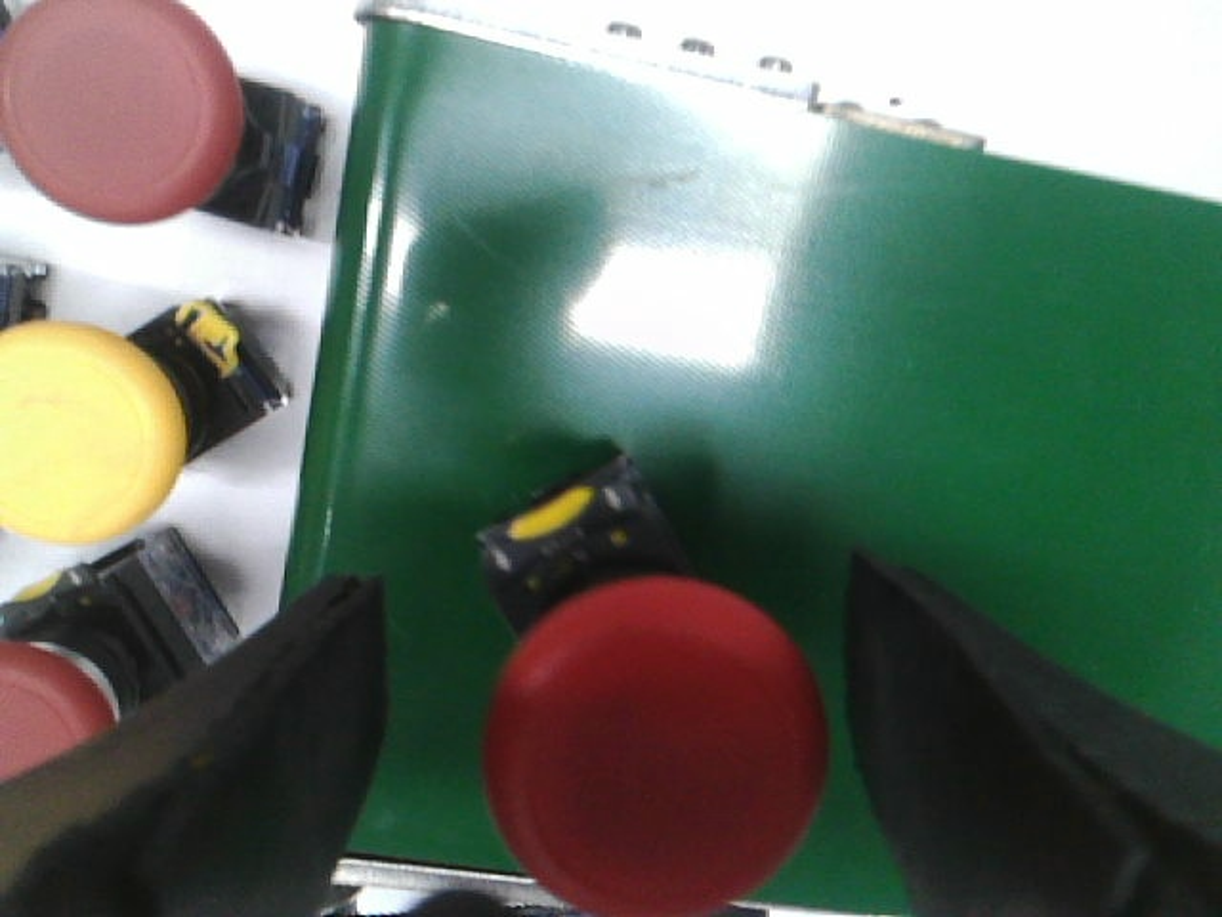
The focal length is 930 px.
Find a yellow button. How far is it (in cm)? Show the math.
Location: (90, 411)
Opposite edges: (93, 327), (93, 539)
Span in pixels = 539 - 327 = 212 px
True span ≈ 3.6 cm
Depth = focal length × true span / span in pixels = 930 × 3.6 / 212 = 15.8 cm
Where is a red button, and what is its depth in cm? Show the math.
Location: (655, 753)
Opposite edges: (485, 746), (825, 746)
Span in pixels = 825 - 485 = 340 px
True span ≈ 4.3 cm
Depth = focal length × true span / span in pixels = 930 × 4.3 / 340 = 11.8 cm
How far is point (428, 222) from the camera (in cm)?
16.2
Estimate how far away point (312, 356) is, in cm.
23.1
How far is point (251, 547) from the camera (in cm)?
23.6
